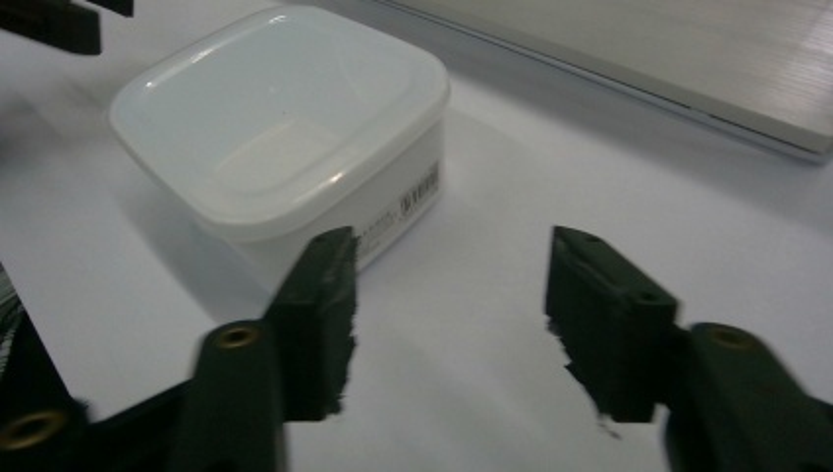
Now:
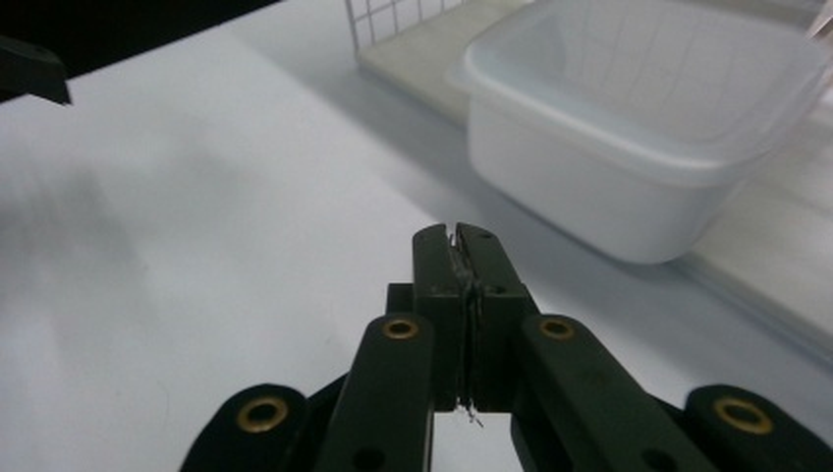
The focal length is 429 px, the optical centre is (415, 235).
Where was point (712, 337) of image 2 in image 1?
[612, 115]
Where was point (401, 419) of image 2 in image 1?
on the gripper
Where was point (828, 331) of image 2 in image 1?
[685, 88]
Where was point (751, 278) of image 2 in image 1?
[635, 67]
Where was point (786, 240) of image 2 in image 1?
[661, 43]
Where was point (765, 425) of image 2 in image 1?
on the gripper
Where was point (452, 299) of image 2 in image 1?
on the gripper
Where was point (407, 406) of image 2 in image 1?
on the gripper
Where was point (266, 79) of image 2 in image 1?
out of view
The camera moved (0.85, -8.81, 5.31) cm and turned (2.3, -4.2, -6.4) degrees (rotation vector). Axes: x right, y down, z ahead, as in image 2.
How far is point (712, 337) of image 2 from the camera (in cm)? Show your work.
In image 1: (612, 115)
Lens distortion: small
Without the rotation = (612, 115) rotated by (-2.3, 4.2, 6.4) degrees = (661, 154)
Parallax in y = 154 - 337 = -183 px
Pixels from centre = 154 - 235 = -81 px
Depth = (focal length * move down - pixels from centre * move ahead) / parallax = (429 * (-8.81) - (-81) * 5.31) / (-183) = (-3779.49 - (-430.11)) / (-183) = -3349.38 / (-183) = 18.3 cm
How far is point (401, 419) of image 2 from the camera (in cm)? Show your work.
In image 1: it moves with the camera, so can't triangulate
Depth ~ 5.2 cm
